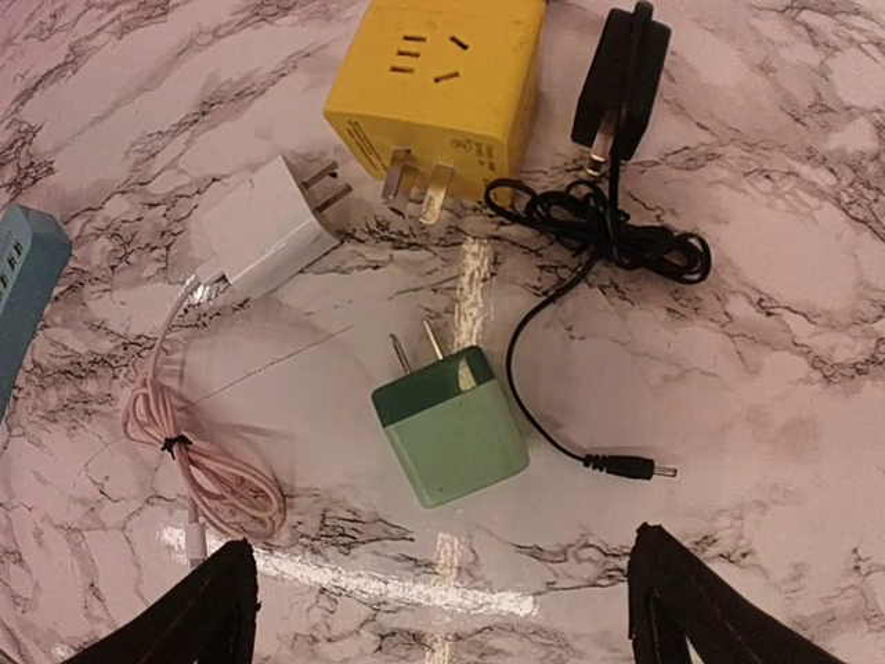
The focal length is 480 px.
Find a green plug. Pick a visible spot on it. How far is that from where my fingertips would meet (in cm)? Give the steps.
Where the fingertips would meet: pixel (436, 570), depth ≈ 9.4 cm
Green plug: pixel (447, 418), depth ≈ 15.1 cm
Forward = object depth − fingertip depth = 15.1 − 9.4 = 5.7 cm
Right of the fingertips ≈ 0.4 cm
Down from the fingertips ≈ -2.3 cm
Distance = √(forward² + right² + down²) = √(5.7² + 0.4² + (-2.3)²) = 6.2 cm
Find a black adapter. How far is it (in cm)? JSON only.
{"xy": [622, 82], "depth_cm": 14.2}
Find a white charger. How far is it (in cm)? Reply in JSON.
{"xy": [266, 231], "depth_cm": 16.8}
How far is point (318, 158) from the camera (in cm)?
19.6
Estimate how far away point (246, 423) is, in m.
0.191
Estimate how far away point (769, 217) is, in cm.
16.1
